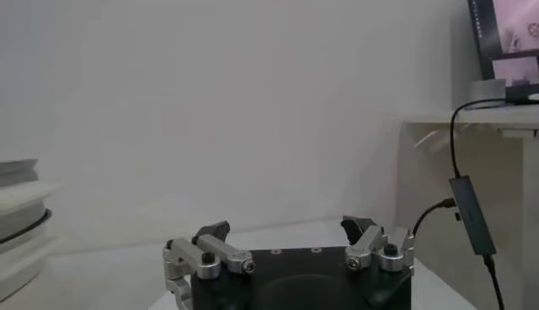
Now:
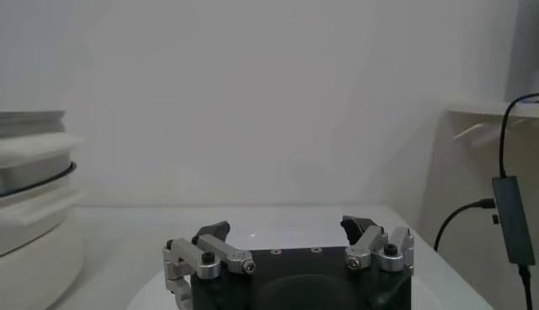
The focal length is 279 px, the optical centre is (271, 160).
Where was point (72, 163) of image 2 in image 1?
[46, 211]
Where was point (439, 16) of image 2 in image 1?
[385, 40]
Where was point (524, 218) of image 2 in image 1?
[480, 212]
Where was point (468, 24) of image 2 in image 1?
[410, 45]
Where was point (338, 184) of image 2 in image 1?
[315, 200]
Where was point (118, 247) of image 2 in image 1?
[99, 292]
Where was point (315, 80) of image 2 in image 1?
[281, 105]
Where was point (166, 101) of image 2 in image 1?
[138, 138]
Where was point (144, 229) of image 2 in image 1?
[125, 270]
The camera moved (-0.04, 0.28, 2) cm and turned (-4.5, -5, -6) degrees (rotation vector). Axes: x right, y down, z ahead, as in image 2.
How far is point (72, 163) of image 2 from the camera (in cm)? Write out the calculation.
Same point in image 1: (46, 211)
Lens distortion: small
Without the rotation = (46, 211) rotated by (4.5, 5, 6) degrees = (82, 165)
Shift in x = 82 - 72 = 10 px
Pixels from centre = 82 - 271 = -189 px
Depth = (focal length * move right - pixels from centre * move ahead) / shift = (279 * (-0.04) - (-189) * 2) / 10 = (-11.16 - (-378)) / 10 = 366.84 / 10 = 36.7 cm
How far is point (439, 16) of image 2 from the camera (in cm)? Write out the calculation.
Same point in image 1: (385, 40)
Lens distortion: small
Without the rotation = (385, 40) rotated by (4.5, 5, 6) degrees = (434, 22)
Shift in y = 22 - 16 = 6 px, too small to triangulate
Depth by eye ~ 53.3 cm
